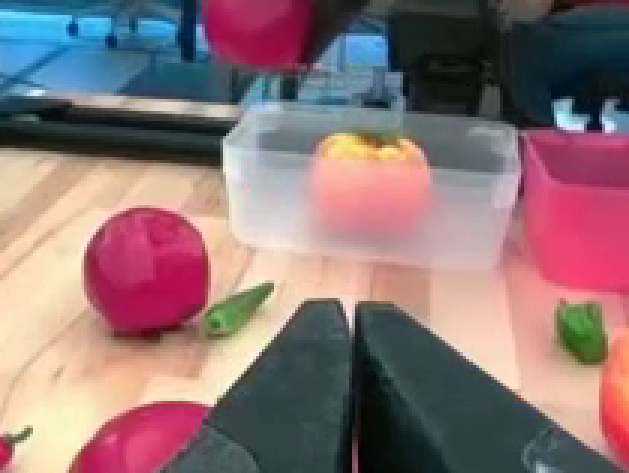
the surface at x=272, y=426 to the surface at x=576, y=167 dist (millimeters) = 628
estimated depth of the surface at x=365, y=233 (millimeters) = 610
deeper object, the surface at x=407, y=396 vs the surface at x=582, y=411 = surface at x=582, y=411
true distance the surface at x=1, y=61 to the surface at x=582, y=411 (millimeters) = 3954
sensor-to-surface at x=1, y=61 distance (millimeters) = 4050
